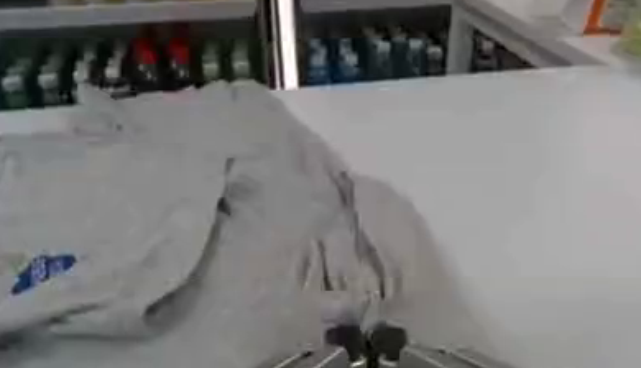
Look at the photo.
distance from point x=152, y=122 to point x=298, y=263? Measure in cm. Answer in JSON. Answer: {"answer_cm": 24.8}
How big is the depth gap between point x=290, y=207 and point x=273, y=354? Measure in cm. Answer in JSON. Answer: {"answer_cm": 11.6}
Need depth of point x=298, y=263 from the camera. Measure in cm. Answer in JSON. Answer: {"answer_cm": 32.4}
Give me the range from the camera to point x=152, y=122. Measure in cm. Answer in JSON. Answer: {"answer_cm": 50.3}
